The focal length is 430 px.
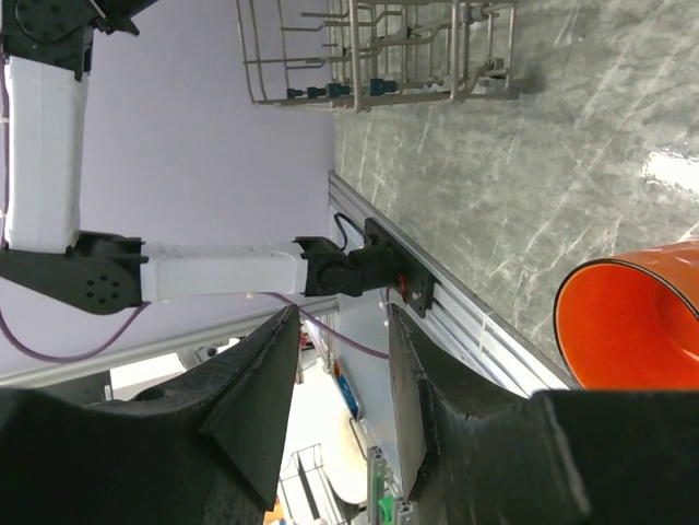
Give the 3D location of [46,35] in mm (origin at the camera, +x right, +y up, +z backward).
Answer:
(-262, 189, -357)

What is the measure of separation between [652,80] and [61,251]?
515mm

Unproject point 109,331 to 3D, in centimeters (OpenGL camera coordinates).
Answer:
(-47.1, -13.6, -80.9)

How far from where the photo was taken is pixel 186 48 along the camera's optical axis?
65.9cm

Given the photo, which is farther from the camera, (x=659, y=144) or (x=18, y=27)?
(x=18, y=27)

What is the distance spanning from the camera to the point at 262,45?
697 millimetres

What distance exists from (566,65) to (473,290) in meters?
0.242

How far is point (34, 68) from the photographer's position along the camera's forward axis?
0.362 m

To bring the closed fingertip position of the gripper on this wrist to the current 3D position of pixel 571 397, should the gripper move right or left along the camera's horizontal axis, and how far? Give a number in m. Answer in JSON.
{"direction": "right", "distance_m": 0.022}

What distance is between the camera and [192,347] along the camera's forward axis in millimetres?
878

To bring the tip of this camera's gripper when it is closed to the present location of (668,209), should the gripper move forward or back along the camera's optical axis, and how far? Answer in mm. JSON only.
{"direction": "forward", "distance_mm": 112}

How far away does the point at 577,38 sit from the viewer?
0.296m

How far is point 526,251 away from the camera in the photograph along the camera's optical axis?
0.383 m

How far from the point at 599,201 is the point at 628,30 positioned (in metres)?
0.109

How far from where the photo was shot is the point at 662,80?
25.0 cm

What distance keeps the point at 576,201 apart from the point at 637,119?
0.072 metres

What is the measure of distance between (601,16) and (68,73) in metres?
0.425

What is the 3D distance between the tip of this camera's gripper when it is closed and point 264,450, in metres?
0.059

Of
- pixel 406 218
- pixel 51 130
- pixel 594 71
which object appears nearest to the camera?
pixel 594 71

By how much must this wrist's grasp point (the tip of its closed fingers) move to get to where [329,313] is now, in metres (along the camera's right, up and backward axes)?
(-0.058, -0.101, -0.824)

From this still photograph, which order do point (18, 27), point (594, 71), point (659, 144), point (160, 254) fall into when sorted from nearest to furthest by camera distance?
point (659, 144) → point (594, 71) → point (18, 27) → point (160, 254)

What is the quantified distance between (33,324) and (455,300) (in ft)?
2.397

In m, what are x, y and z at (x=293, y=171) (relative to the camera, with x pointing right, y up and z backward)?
(-0.122, 0.170, -0.819)

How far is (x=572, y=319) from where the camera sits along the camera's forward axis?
9.78 inches

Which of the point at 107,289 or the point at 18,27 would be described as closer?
the point at 18,27

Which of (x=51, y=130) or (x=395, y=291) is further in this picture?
(x=395, y=291)

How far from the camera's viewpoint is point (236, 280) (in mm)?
522
